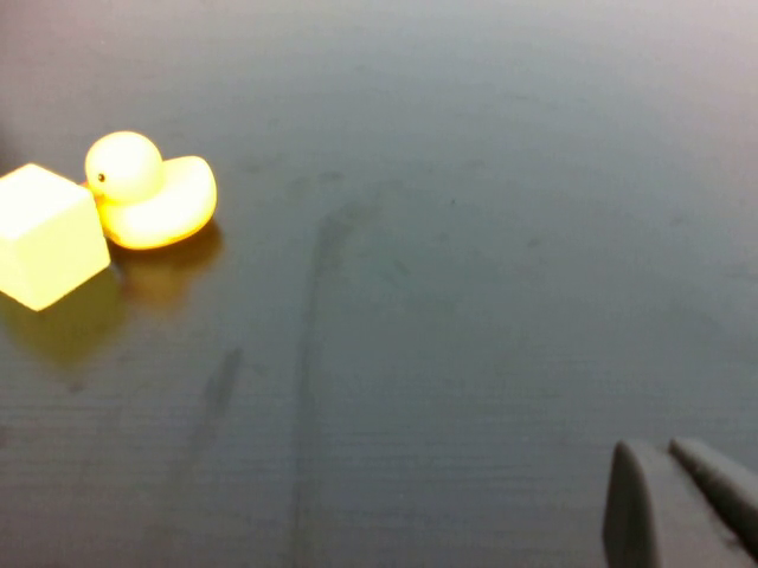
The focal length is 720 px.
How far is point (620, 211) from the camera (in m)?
0.408
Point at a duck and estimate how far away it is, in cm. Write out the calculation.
Position in the image: (147, 188)
Opposite edges: (127, 132), (175, 241)
Size in pixels = sqrt((175 - 127)^2 + (241 - 132)^2) = 119 px
True size: about 5.6 cm
Distance from the camera = focal length * true size / size in pixels = 720 * 5.6 / 119 = 33.9 cm
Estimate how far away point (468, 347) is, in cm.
32.5
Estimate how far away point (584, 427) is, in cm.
29.8
